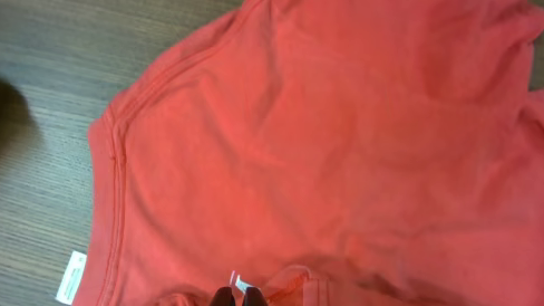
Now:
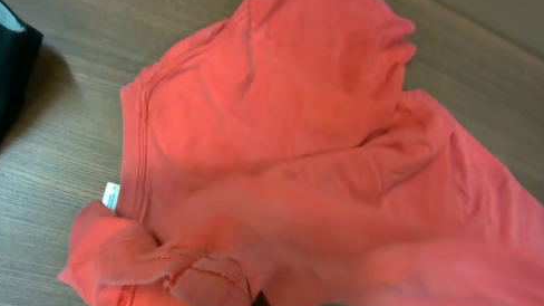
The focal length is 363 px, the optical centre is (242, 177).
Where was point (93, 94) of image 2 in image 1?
[55, 134]
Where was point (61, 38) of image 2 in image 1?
[17, 63]
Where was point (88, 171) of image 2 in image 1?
[49, 240]
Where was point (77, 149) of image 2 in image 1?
[35, 210]
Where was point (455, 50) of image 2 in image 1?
out of view
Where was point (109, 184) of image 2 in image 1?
[75, 255]
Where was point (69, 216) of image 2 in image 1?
[24, 303]
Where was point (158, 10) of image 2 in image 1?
[142, 9]
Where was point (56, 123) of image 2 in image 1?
[8, 177]
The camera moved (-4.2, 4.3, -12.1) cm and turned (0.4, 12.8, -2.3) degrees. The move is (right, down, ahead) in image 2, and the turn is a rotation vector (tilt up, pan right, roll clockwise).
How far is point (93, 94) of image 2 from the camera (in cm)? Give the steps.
In image 1: (55, 134)
Lens distortion: small
With the camera's turn undone = (55, 134) rotated by (-0.4, -12.8, 2.3) degrees = (-61, 119)
Parallax in x = -61 - 93 = -154 px
Pixels from centre = -61 - 242 = -303 px
Depth = (focal length · move right - pixels from centre · move ahead) / parallax = (363 · (-4.2) - (-303) · (-12.1)) / (-154) = (-1524.6 - 3666.3) / (-154) = -5190.9 / (-154) = 33.7 cm
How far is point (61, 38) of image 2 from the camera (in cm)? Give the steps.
In image 1: (17, 63)
Lens distortion: small
With the camera's turn undone = (17, 63) rotated by (-0.4, -12.8, 2.3) degrees = (-109, 32)
Parallax in x = -109 - 61 = -170 px
Pixels from centre = -109 - 242 = -351 px
Depth = (focal length · move right - pixels from centre · move ahead) / parallax = (363 · (-4.2) - (-351) · (-12.1)) / (-170) = (-1524.6 - 4247.1) / (-170) = -5771.7 / (-170) = 34.0 cm
